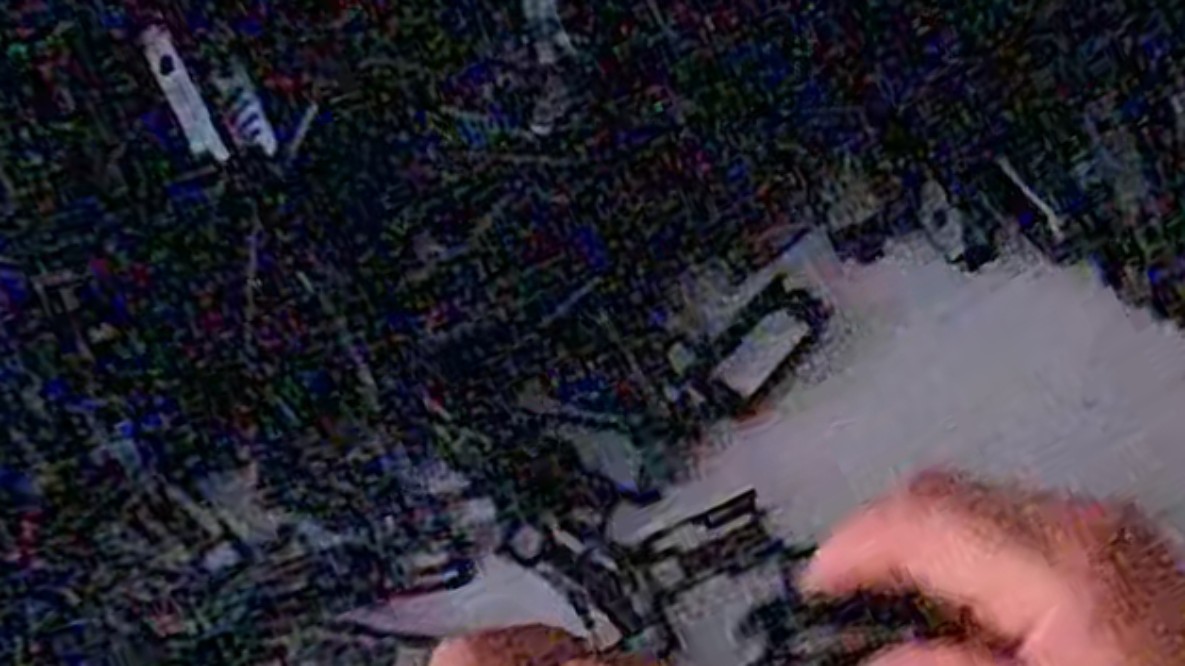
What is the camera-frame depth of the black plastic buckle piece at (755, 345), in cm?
42.4
